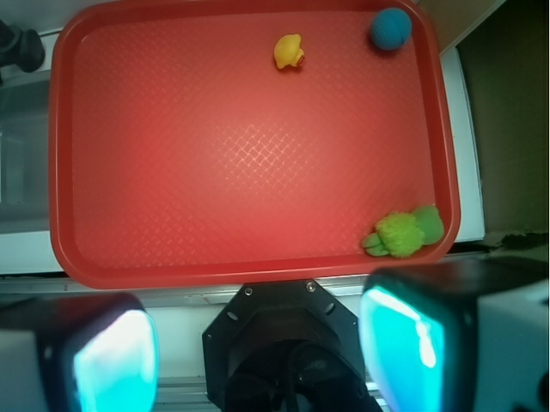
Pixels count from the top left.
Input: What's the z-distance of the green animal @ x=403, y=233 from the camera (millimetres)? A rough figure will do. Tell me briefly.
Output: It's 273 millimetres away.
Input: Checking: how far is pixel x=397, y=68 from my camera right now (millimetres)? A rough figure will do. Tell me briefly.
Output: That's 311 millimetres.
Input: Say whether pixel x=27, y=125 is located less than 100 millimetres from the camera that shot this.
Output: No.
